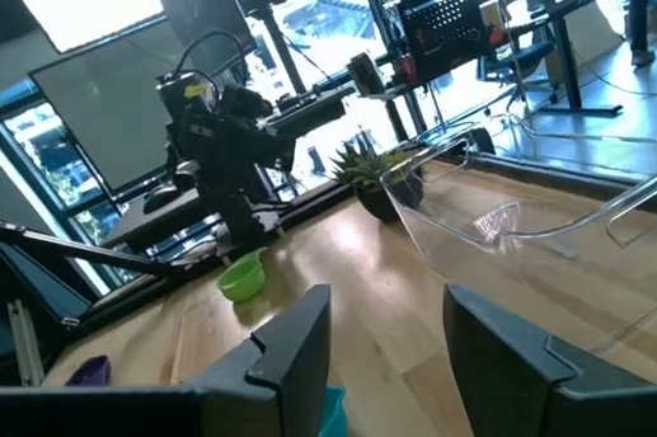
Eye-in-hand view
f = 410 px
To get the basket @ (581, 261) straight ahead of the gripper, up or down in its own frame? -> down
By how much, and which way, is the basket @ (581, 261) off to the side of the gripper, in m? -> 0.188m right
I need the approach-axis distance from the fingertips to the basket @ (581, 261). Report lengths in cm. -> 23.2cm
